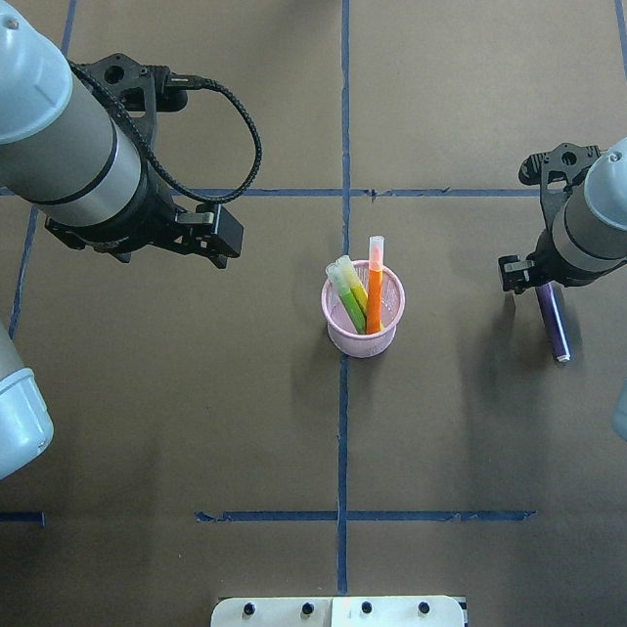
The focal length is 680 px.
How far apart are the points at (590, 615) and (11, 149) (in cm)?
70.4
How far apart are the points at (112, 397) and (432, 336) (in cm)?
38.4
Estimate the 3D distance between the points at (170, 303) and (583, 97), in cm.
62.4
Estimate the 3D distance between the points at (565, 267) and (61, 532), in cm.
60.5
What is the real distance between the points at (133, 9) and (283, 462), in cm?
68.2
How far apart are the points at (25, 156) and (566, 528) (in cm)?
66.1
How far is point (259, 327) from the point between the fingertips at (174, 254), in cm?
22.0
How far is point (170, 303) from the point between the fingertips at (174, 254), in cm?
22.5
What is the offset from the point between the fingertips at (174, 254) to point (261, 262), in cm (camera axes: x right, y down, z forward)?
4.8, 0.3, 22.5
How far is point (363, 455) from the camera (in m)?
0.782
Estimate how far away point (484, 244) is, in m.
0.872
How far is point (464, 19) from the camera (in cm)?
99.9
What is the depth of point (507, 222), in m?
0.888
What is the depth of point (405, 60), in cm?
97.7
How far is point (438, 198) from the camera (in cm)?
89.7
